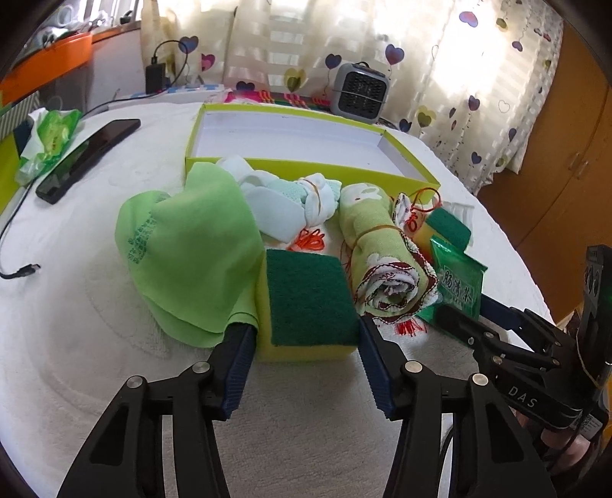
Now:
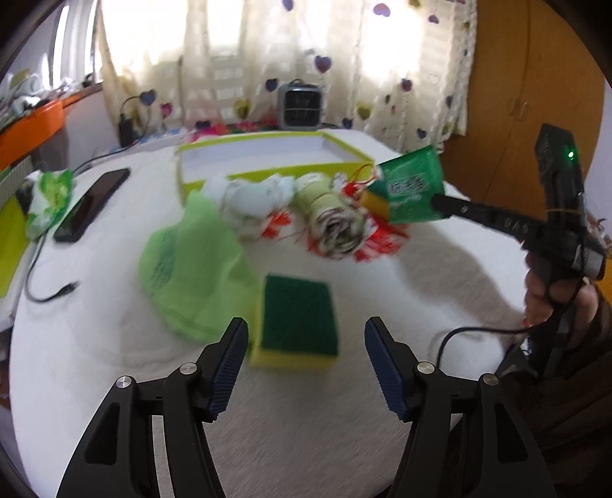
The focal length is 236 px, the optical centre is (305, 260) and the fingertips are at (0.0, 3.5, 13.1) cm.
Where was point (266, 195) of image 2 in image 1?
[299, 207]
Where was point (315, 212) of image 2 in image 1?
[367, 253]
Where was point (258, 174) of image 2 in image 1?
[294, 167]
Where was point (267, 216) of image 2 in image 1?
[294, 236]
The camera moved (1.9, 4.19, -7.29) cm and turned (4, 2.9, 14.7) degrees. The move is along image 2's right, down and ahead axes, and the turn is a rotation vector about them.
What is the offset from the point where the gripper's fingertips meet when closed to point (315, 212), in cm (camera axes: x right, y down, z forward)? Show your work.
In image 1: (367, 253)
Lens distortion: small
With the camera's turn undone = (367, 253) rotated by (-4, -2.9, -14.7) degrees = (353, 256)
Disparity in y = 256 − 212 = 44 px
Pixels from centre = 256 − 260 = -4 px
Depth = (focal length × move down − pixels from centre × move ahead) / disparity = (236 × 4.19 − (-4) × (-7.29)) / 44 = (988.84 − 29.16) / 44 = 959.68 / 44 = 21.8 cm
Right of the camera = (x − centre x) × depth / focal length = (315 − 305) × 21.8 / 236 = 0.9 cm
Down from the camera = (y − centre y) × depth / focal length = (212 − 260) × 21.8 / 236 = -4.4 cm
From the fingertips = (right, down, depth) − fingertips = (0.9, -4.4, 21.8) − (0.0, 3.5, 13.1) = (0.9, -7.9, 8.7) cm
Between the fingers? no
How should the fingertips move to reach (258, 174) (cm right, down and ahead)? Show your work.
In image 1: (294, 167)
Lens distortion: too large to triangulate
Depth ≈ 25.8 cm
Right of the camera ≈ -5.4 cm
Down from the camera ≈ -9.9 cm
From the fingertips = (right, down, depth) − fingertips = (-5.4, -9.9, 25.8) − (0.0, 3.5, 13.1) = (-5.4, -13.4, 12.7) cm
Between the fingers? no
